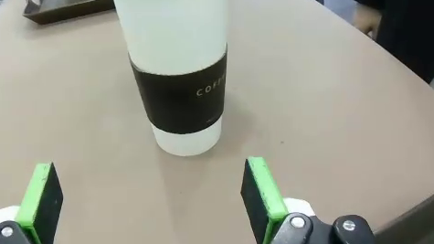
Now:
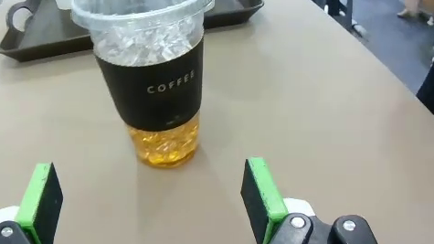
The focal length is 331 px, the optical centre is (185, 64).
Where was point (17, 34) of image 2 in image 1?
[35, 5]
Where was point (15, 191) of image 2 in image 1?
[53, 97]
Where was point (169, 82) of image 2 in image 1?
moved
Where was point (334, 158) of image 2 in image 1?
[286, 58]
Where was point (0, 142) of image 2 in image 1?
[35, 72]
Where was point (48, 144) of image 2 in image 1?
[76, 68]
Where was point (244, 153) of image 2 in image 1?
hidden
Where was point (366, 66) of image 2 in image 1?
[313, 9]
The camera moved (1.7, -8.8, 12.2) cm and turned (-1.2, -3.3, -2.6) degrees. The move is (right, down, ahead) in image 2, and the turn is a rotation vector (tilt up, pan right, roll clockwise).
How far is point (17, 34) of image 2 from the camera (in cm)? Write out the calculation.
Same point in image 1: (35, 5)
Lens distortion: too large to triangulate
Depth ≈ 47.7 cm
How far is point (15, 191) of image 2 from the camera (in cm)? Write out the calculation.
Same point in image 1: (53, 97)
Lens distortion: too large to triangulate
Depth ≈ 25.1 cm
